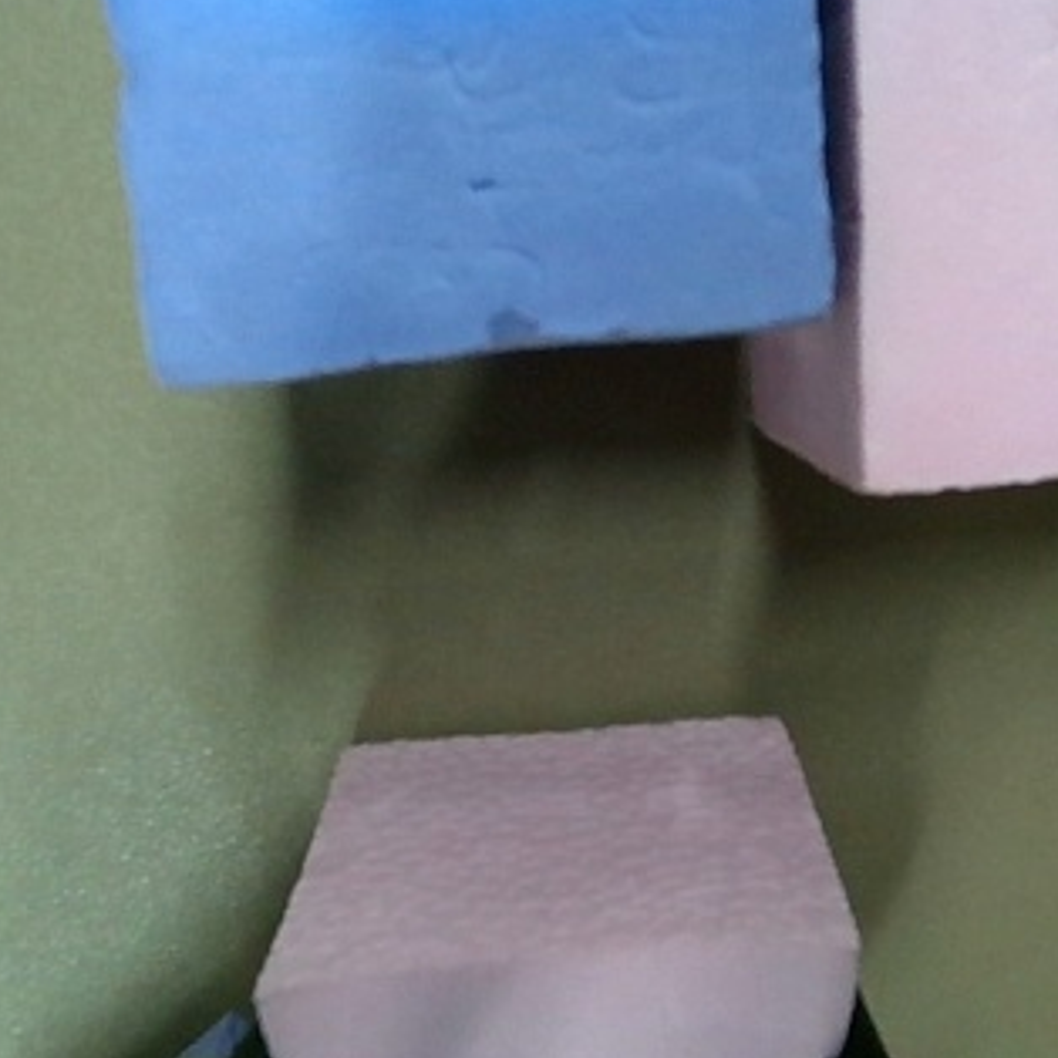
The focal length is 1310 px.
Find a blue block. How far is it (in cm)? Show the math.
Pixel: (463, 25)
Opposite edges: (121, 58), (814, 22)
Apparent span = √((814 - 121)² + (58 - 22)²) = 694 px
Actual span ≈ 5.8 cm
Distance from the camera = focal length · actual span / apparent span = 1310 · 5.8 / 694 = 10.9 cm
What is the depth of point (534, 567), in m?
0.177
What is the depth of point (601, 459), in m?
0.175
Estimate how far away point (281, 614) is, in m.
0.175
